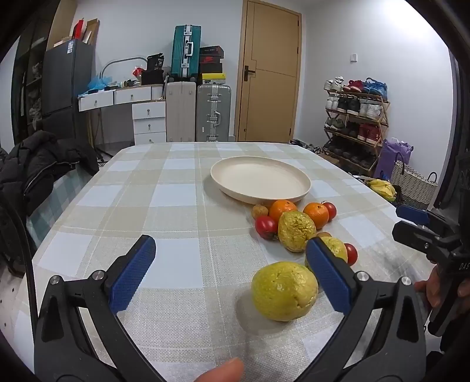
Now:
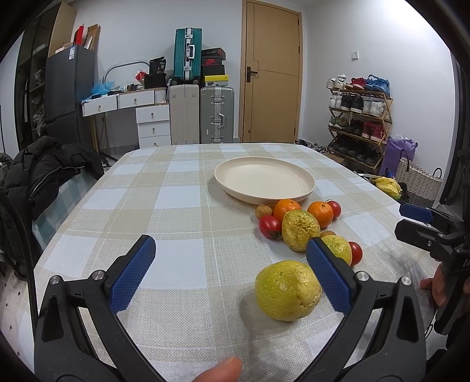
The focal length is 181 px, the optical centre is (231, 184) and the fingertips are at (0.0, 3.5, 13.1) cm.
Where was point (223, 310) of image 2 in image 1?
[220, 310]
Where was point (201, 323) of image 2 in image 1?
[197, 323]
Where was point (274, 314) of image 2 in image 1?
[271, 315]
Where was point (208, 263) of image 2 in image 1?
[204, 263]
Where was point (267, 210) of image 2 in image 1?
[263, 210]
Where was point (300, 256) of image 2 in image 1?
[296, 257]
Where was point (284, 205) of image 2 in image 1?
[280, 206]
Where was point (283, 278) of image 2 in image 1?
[281, 279]
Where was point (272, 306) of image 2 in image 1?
[269, 306]
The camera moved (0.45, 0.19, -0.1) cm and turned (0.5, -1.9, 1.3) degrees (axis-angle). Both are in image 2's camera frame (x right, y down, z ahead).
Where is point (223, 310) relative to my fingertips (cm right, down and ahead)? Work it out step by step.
Match in image 1: (220, 310)
Lens distortion: too large to triangulate
Depth by eye ≈ 16.1 cm
Right of the camera ≈ -0.8 cm
Down from the camera ≈ 13.6 cm
Offset = (right, down, depth) - fingertips = (-0.8, 13.6, 16.1) - (0.0, 3.5, 13.1) = (-0.8, 10.1, 3.0) cm
Is that point where the fingertips would close? no
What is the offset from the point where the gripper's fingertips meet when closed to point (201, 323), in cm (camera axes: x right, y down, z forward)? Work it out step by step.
Match in image 1: (197, 323)
Lens distortion: too large to triangulate
Depth by eye ≈ 14.5 cm
Right of the camera ≈ -3.1 cm
Down from the camera ≈ 14.5 cm
Offset = (right, down, depth) - fingertips = (-3.1, 14.5, 14.5) - (0.0, 3.5, 13.1) = (-3.1, 11.0, 1.4) cm
Is that point where the fingertips would close? no
